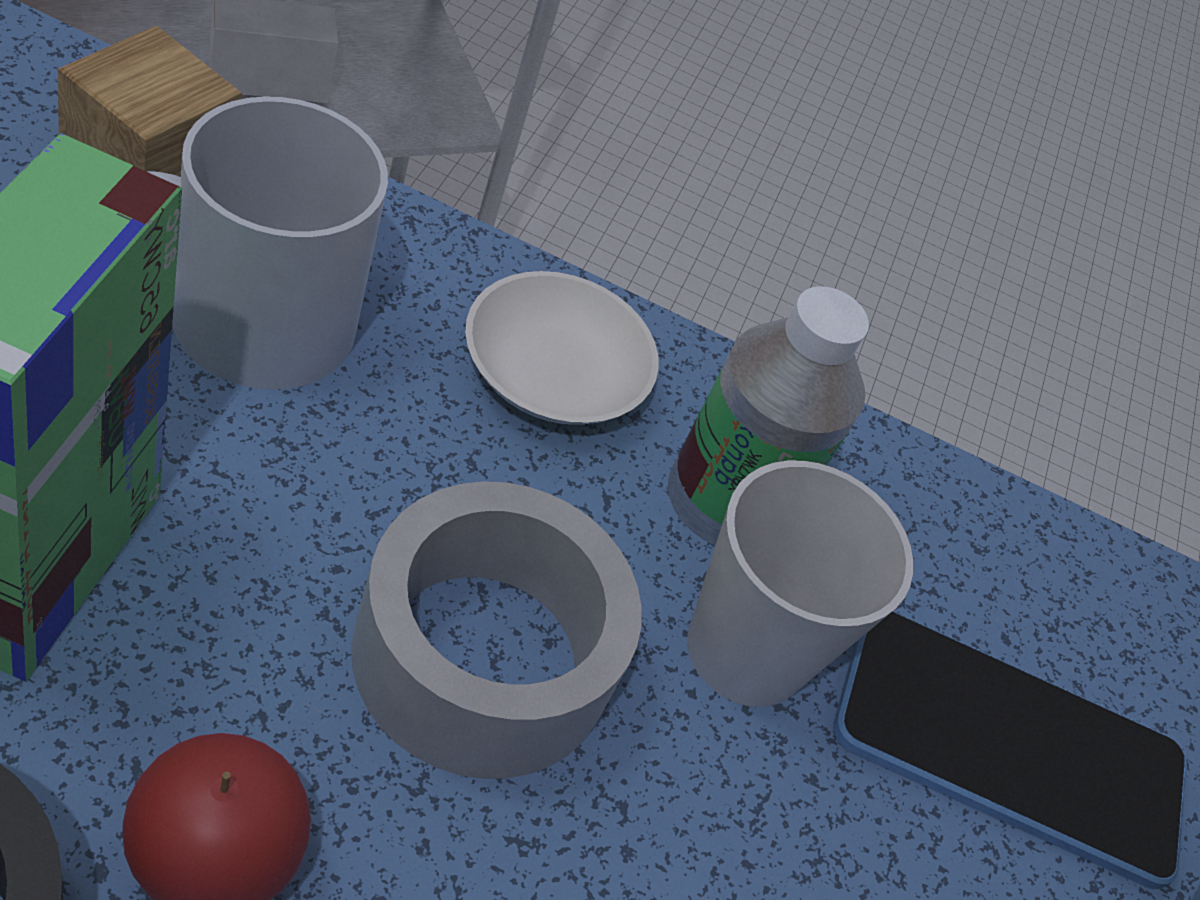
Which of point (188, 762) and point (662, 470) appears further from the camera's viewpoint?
point (662, 470)

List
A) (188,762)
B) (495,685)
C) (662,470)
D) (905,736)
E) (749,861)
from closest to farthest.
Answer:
(188,762), (495,685), (749,861), (905,736), (662,470)

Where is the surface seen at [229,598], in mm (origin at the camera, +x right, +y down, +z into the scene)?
(-144, 58, 586)

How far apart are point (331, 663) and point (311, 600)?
1.14 inches

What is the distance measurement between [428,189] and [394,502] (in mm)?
1479

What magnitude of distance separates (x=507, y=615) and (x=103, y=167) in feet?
0.793

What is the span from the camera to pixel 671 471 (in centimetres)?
67.9

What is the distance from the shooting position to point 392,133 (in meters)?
1.640

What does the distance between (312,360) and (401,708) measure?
0.173m

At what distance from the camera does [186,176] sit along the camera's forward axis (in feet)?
1.929

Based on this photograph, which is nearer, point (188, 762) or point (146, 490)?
point (188, 762)

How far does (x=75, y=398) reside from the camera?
1.532ft

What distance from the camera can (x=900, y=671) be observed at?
64.0cm

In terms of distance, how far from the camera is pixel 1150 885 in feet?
2.014

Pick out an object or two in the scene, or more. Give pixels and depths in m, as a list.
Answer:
- box (78,379): 0.463 m
- mug (265,276): 0.598 m

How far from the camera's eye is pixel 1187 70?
2794 millimetres

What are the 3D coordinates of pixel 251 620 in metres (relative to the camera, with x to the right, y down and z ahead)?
(-0.135, 0.066, 0.582)

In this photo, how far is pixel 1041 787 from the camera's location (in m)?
0.623
